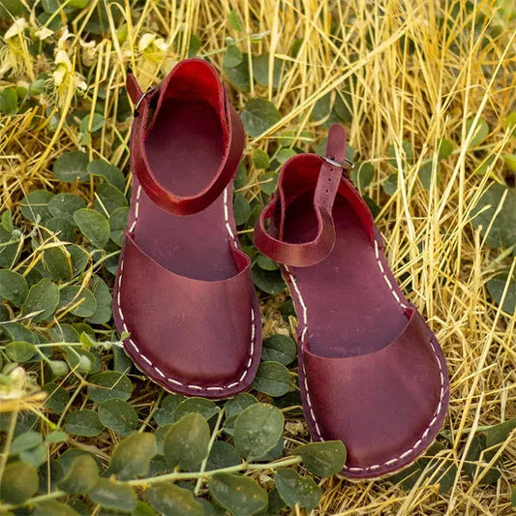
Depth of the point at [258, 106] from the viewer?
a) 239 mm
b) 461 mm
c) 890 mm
c
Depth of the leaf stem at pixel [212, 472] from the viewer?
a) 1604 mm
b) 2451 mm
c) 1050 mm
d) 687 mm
d
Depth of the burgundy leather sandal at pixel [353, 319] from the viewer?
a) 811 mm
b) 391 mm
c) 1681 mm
a
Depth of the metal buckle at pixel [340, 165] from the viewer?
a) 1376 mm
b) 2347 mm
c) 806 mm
c
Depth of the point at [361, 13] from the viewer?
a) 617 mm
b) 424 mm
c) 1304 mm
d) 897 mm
d
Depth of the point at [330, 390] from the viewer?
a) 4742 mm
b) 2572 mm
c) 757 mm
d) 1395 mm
c
